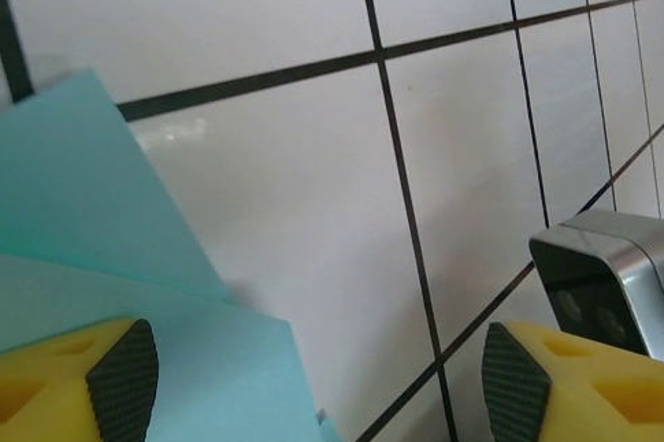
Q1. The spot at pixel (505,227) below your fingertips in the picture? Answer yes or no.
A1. No

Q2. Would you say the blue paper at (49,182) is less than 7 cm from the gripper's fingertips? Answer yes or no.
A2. Yes

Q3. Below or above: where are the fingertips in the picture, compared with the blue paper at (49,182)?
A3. Below

